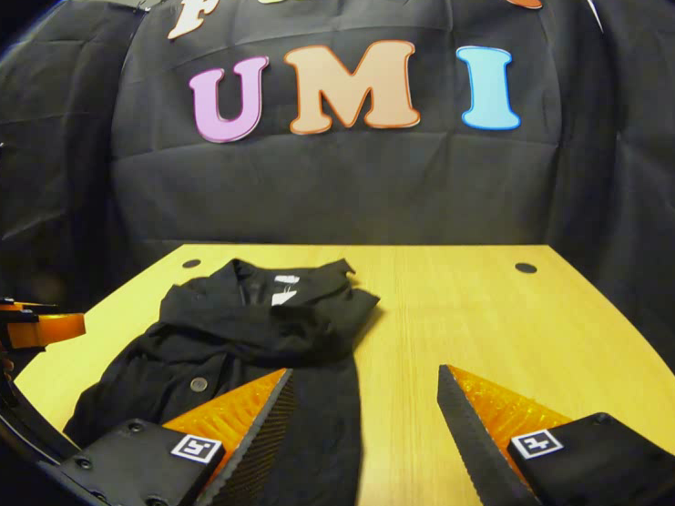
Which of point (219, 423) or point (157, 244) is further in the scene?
point (157, 244)

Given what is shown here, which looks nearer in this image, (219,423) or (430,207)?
(219,423)

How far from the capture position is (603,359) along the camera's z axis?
279 millimetres

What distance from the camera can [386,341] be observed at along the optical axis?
400mm

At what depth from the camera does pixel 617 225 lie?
0.605 m

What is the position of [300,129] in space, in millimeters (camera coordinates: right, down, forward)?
(-110, -398, 785)

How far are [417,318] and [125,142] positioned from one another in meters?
1.244

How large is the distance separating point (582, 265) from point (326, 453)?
97.6 centimetres

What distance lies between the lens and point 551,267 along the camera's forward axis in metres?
0.591

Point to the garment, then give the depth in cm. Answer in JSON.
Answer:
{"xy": [258, 353], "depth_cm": 33.6}

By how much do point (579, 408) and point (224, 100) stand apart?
1.142 m

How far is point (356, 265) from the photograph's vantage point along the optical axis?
2.191 ft

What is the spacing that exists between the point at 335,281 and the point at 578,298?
19.30 inches

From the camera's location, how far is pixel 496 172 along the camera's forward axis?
71.5 centimetres

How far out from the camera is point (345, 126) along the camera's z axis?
2.490ft

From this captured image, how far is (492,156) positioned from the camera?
701mm

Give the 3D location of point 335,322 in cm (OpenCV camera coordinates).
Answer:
(-0.3, 11.5, 42.9)

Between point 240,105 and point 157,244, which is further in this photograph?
point 157,244
